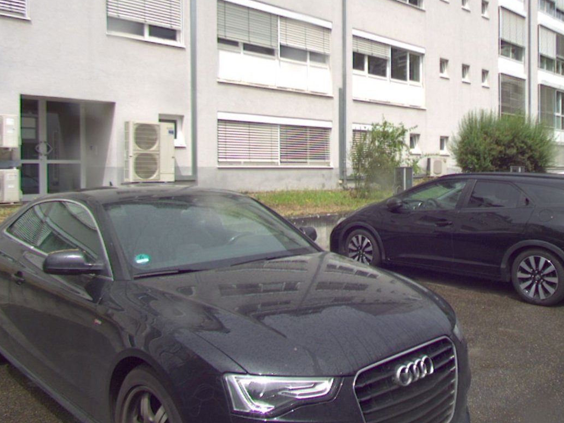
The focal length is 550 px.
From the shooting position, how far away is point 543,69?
1088 inches

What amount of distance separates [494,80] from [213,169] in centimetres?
1558

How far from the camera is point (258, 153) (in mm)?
15418

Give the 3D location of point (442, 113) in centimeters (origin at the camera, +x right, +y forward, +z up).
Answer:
(642, 2108, 378)

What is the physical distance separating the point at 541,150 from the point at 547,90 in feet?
46.4

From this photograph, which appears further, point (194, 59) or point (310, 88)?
point (310, 88)

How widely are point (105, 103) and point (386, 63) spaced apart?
10.3 meters

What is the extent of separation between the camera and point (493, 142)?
15.8m

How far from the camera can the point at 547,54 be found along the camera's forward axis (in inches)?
1084

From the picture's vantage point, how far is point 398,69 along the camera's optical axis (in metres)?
21.9

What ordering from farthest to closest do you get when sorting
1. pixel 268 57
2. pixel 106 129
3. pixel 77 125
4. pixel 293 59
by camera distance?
1. pixel 293 59
2. pixel 268 57
3. pixel 77 125
4. pixel 106 129

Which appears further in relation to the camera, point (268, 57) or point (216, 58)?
point (268, 57)

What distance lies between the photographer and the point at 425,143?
20340 millimetres

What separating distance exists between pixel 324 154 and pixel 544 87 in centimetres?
1685

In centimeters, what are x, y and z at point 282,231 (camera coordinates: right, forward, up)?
(1, 407, -14)

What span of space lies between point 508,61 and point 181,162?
60.0 feet

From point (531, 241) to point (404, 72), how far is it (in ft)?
55.9

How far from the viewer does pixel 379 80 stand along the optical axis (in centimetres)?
1873

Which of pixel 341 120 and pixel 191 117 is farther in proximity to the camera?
pixel 341 120

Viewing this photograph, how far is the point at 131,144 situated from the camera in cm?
1226

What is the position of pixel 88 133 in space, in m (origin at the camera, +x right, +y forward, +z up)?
(-4.60, 13.74, 1.86)

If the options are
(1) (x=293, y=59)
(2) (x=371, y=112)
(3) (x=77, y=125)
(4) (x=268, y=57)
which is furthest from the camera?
(2) (x=371, y=112)

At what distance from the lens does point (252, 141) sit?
15.2m
